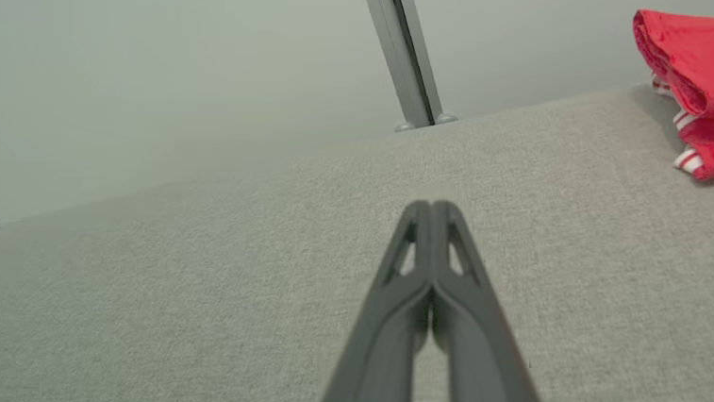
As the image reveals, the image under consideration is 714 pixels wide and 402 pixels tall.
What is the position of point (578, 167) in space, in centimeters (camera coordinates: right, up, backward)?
(15.4, 2.3, -30.1)

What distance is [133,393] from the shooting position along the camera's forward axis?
0.903ft

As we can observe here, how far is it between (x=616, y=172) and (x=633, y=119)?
8.3 cm

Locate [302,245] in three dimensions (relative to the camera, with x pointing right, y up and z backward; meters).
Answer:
(-0.037, -0.031, -0.335)

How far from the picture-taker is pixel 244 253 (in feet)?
1.160

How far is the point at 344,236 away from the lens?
12.86 inches

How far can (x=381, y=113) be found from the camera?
2.529ft

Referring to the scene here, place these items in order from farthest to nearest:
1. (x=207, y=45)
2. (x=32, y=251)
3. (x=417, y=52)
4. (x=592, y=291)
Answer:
(x=207, y=45) > (x=417, y=52) > (x=32, y=251) > (x=592, y=291)

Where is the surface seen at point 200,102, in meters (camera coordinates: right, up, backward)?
(-0.262, 0.169, -0.835)

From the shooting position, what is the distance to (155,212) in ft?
1.638

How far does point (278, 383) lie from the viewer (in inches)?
9.55

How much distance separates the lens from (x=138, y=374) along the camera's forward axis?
28.7 centimetres

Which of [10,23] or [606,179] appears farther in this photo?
[10,23]

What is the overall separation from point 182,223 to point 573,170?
337 mm

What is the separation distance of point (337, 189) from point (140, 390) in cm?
19.5

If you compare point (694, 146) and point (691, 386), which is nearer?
point (691, 386)

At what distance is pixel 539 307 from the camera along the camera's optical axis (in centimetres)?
22.0

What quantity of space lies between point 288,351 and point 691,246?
0.722 feet

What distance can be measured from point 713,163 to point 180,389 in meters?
0.325

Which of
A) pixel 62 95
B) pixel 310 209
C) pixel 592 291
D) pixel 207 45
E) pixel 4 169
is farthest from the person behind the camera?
pixel 4 169

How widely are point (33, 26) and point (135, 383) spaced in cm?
78.1

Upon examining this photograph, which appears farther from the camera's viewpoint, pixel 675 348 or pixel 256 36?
pixel 256 36

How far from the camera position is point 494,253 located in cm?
25.9
